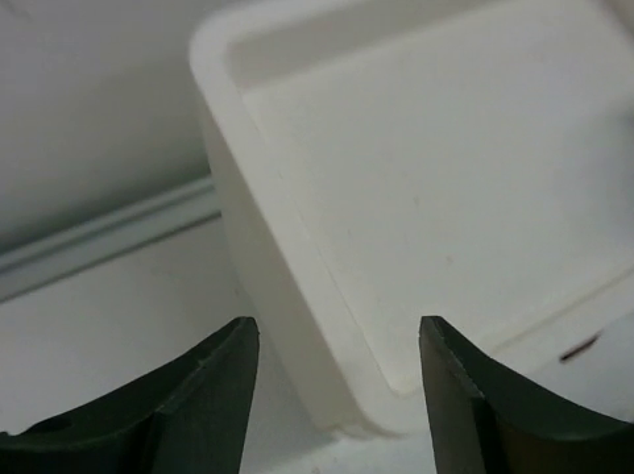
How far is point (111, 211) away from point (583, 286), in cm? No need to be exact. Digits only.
43
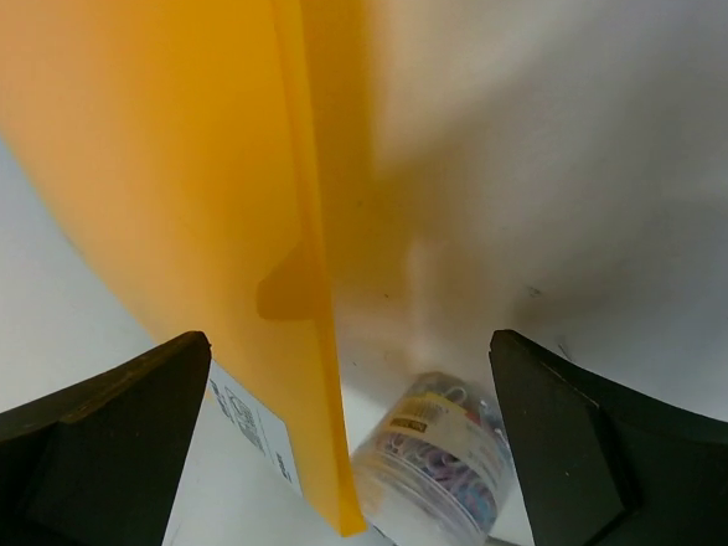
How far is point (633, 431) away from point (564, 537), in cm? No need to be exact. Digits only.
4
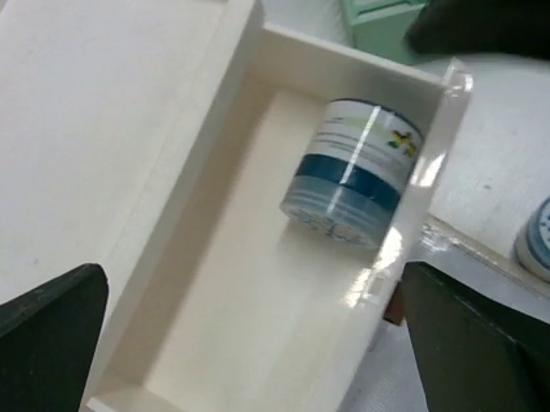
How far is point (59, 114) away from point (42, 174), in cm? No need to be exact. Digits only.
4
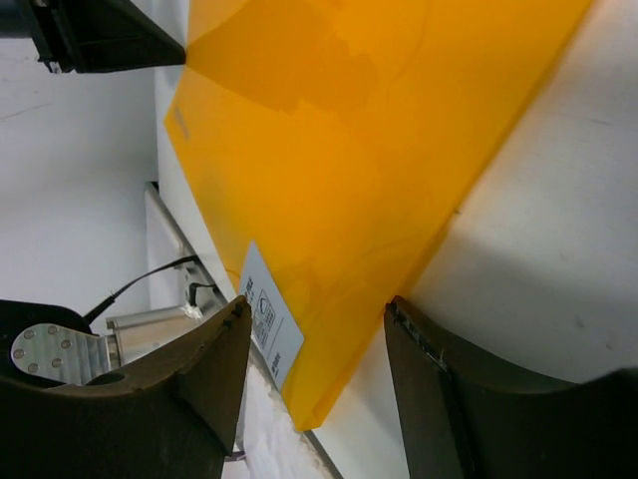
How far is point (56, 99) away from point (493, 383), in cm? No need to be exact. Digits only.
63
